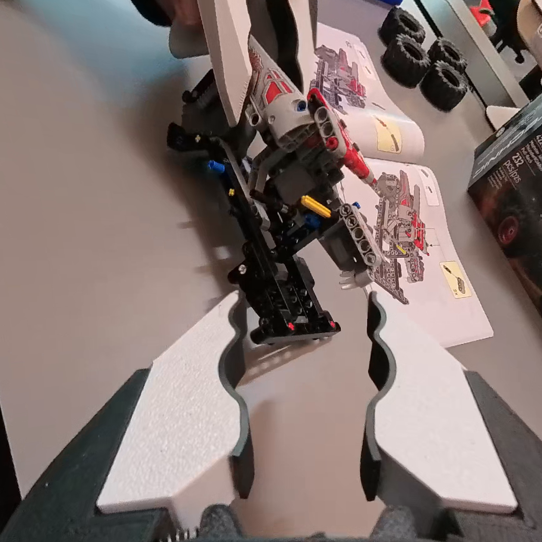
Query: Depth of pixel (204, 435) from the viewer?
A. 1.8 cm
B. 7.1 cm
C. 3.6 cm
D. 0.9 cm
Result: B. 7.1 cm
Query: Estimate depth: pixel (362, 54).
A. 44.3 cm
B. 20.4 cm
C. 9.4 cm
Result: A. 44.3 cm
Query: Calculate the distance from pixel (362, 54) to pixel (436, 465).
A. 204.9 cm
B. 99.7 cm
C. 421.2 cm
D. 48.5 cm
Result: D. 48.5 cm
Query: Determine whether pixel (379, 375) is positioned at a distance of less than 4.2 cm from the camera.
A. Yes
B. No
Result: B. No
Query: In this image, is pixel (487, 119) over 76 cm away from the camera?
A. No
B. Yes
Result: A. No
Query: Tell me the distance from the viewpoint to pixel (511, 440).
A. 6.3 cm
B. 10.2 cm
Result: A. 6.3 cm
